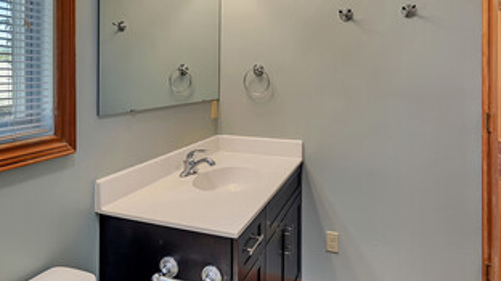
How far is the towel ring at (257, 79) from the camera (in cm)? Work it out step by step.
Opposite edges: (257, 63), (257, 99)
Real size ≈ 21.9 cm
Apparent size = 99 − 63 = 36 px
Focal length ≈ 380 px
Depth = focal length × real size ÷ apparent size = 380 × 21.9 ÷ 36 = 231.2 cm
